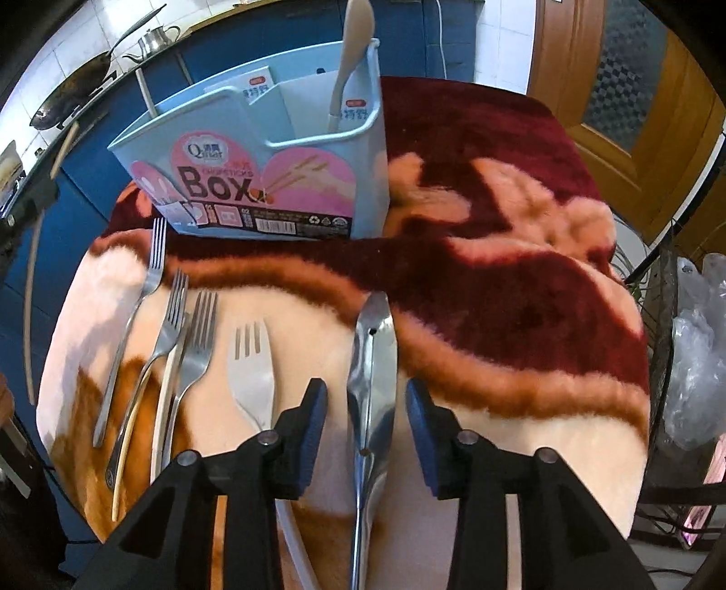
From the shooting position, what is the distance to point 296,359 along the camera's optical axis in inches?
5.26

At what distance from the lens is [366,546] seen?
8.8 centimetres

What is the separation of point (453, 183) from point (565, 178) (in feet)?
0.354

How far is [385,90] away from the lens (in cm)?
26.4

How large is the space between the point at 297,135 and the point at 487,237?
0.471 feet

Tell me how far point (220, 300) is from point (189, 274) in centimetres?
4.4

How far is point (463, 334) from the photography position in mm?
127

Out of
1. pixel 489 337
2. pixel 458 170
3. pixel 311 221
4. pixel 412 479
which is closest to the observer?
pixel 412 479

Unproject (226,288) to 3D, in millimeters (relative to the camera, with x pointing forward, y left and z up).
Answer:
(158, 86, 16)

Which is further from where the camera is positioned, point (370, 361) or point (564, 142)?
point (564, 142)

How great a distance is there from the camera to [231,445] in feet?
0.389

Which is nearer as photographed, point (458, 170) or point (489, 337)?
point (489, 337)

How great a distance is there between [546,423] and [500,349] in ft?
0.144

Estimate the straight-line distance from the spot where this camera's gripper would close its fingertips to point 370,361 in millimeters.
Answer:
19

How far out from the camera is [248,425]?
122mm

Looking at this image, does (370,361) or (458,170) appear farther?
(458,170)

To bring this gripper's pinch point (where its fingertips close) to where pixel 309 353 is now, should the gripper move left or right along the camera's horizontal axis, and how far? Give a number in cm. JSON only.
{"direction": "left", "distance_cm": 2.8}

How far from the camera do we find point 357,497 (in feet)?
0.321

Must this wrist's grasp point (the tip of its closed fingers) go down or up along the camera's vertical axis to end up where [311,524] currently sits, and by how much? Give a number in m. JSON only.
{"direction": "down", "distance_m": 0.059}

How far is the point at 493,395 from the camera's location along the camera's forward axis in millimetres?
114

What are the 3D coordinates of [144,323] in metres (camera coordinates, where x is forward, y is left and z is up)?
(0.159, 0.163, -0.007)

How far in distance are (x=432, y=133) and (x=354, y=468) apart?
0.256 meters

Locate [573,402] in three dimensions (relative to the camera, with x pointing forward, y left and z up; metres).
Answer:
(0.104, -0.104, -0.044)

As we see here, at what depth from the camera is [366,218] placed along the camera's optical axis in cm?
15.4

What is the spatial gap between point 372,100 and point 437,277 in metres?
0.100

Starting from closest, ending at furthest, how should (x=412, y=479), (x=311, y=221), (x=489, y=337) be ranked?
(x=412, y=479) → (x=489, y=337) → (x=311, y=221)

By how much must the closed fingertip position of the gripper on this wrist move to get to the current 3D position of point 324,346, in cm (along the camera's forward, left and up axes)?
(0.5, 2.0, 2.1)
